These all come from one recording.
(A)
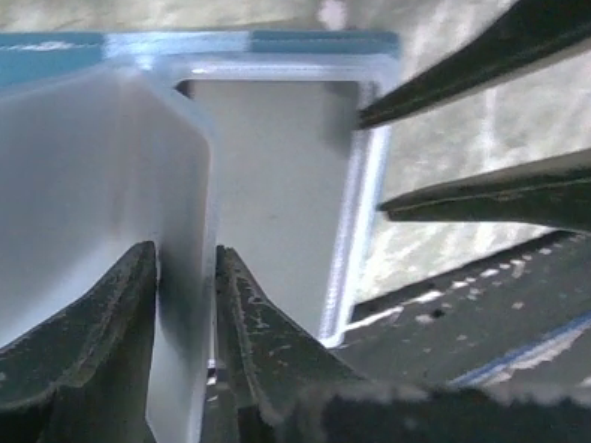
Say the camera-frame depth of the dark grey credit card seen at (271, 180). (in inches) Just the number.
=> 7.8
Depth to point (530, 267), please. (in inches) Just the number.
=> 13.2
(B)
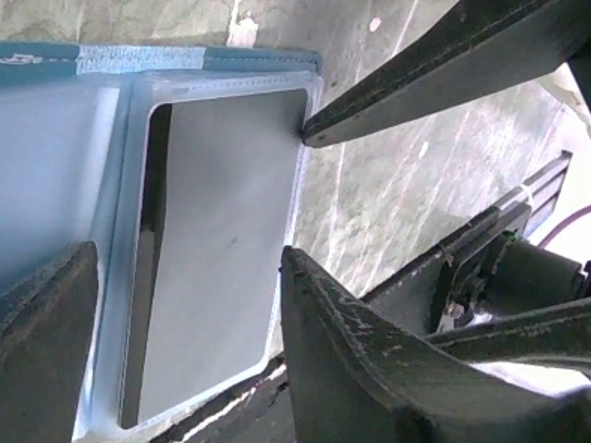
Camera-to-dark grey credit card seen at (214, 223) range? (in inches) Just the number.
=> 6.5
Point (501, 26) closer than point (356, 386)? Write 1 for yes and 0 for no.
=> 0
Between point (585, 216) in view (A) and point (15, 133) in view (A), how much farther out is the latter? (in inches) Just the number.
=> 0.8
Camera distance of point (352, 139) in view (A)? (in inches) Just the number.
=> 8.4
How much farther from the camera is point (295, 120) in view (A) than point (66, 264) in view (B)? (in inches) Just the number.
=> 2.8
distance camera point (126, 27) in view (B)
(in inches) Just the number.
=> 5.3
